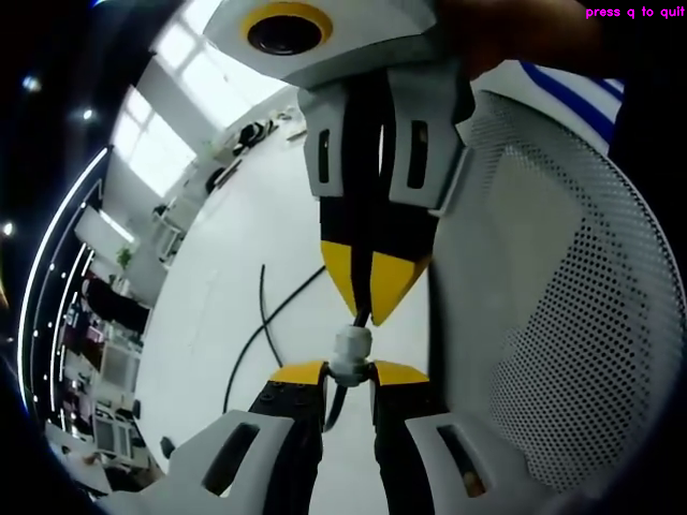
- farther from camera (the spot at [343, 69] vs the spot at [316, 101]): spot at [316, 101]
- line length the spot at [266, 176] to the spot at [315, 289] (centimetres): 60.2
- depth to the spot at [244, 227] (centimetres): 63.9
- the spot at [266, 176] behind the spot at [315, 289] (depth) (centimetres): 40.7
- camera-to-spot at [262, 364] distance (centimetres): 34.2
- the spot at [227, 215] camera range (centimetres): 77.5
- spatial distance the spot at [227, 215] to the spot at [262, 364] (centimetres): 63.8
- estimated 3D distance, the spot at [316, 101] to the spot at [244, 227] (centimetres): 62.6
